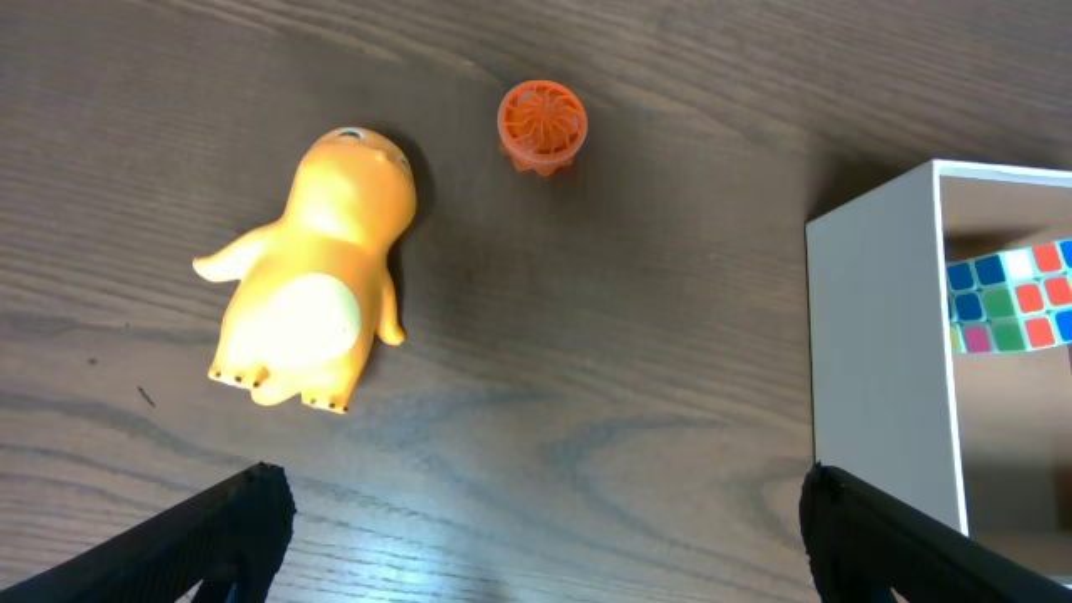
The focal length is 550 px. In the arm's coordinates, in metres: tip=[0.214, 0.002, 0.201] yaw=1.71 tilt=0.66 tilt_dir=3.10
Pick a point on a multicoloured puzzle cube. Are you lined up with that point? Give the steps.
Multicoloured puzzle cube: at (1010, 287)
Spot straight below the gripper: (486, 435)
Offset right in the picture ≈ 0.284 m
Offset up in the picture ≈ 0.082 m
Picture right, in the arm's axes = (cos(yaw), sin(yaw)) = (cos(1.71), sin(1.71)) = (-0.139, 0.990)
Picture up, in the arm's axes = (-sin(yaw), cos(yaw)) = (-0.990, -0.139)
Move = offset right · picture right + offset up · picture up = 0.284 · (-0.139, 0.990) + 0.082 · (-0.990, -0.139) = (-0.121, 0.270) m
New position = tip + move = (0.214, 0.002) + (-0.121, 0.270) = (0.093, 0.272) m
Distance to move = √((-0.121)² + 0.270²) = 0.296 m
Lined up (within 0.02 m)? 0.296 ≥ 0.02, so no
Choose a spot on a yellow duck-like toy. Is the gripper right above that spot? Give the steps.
Yellow duck-like toy: at (314, 302)
Spot straight below the gripper: (486, 435)
Offset right in the picture ≈ -0.079 m
Offset up in the picture ≈ 0.060 m
Picture right, in the arm's axes = (cos(yaw), sin(yaw)) = (cos(1.71), sin(1.71)) = (-0.139, 0.990)
Picture up, in the arm's axes = (-sin(yaw), cos(yaw)) = (-0.990, -0.139)
Move = offset right · picture right + offset up · picture up = -0.079 · (-0.139, 0.990) + 0.060 · (-0.990, -0.139) = (-0.048, -0.087) m
New position = tip + move = (0.214, 0.002) + (-0.048, -0.087) = (0.166, -0.085) m
Distance to move = √((-0.048)² + (-0.087)²) = 0.099 m
Lined up (within 0.02 m)? 0.099 ≥ 0.02, so no
